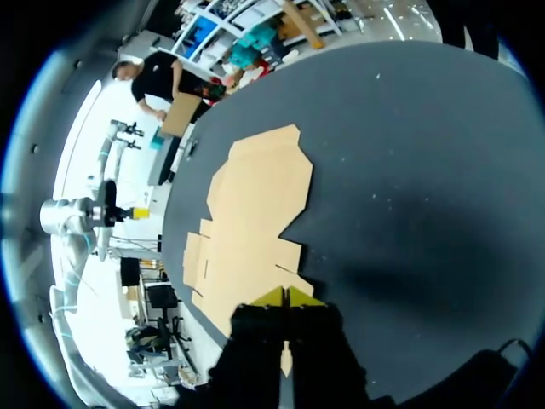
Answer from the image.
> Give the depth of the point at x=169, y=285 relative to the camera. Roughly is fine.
about 211 centimeters
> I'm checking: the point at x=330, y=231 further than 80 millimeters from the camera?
yes
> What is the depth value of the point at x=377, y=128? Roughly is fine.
about 18 centimeters
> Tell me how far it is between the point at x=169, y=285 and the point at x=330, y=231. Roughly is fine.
about 279 centimeters
